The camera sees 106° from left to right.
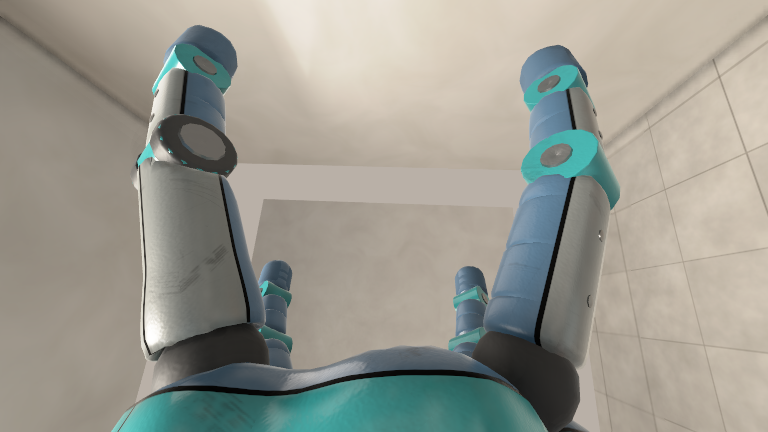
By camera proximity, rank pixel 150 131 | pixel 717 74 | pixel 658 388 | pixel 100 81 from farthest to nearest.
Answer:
pixel 100 81 → pixel 658 388 → pixel 717 74 → pixel 150 131

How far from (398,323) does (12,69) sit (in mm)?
2670

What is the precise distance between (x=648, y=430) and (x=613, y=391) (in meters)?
0.217

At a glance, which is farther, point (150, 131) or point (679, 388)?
point (679, 388)

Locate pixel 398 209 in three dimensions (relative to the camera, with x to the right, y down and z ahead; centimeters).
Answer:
(14.9, -6.7, 299.9)

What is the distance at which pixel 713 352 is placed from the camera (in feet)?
3.296

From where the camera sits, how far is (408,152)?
5.866 feet

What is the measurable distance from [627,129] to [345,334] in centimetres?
249.1

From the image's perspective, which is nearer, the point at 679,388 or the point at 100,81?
the point at 679,388

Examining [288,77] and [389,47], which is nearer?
[389,47]

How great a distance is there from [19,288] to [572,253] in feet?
5.952

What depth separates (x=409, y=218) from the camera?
296.3 cm

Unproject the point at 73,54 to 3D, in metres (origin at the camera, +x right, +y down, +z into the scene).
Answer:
(-1.275, -0.663, 1.194)

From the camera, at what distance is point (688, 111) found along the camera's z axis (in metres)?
1.127

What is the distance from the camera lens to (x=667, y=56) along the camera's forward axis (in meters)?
1.044

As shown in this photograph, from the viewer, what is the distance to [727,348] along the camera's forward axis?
962 mm

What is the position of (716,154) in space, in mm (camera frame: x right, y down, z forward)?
(1164, -215, 1019)

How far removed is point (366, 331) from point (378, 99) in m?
2.070

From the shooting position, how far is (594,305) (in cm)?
4.9

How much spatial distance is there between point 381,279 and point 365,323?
1.389 ft

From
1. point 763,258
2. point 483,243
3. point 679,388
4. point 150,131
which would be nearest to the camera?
point 150,131

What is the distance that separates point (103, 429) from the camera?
1.463m

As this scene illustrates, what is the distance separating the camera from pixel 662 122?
1.240 metres
